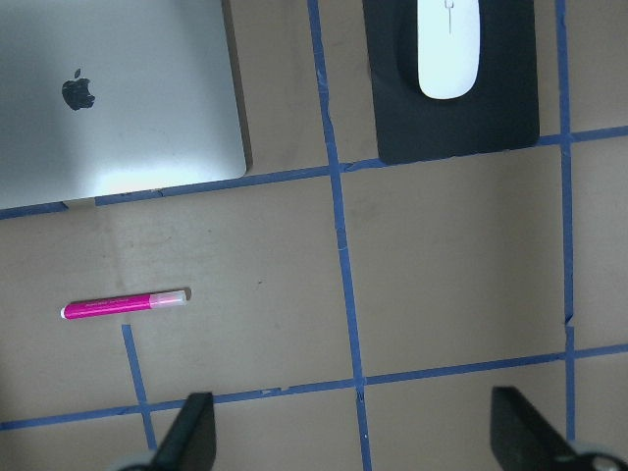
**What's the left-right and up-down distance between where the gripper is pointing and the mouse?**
10.7 centimetres to the right / 22.1 centimetres up

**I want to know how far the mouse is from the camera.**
41.6 centimetres

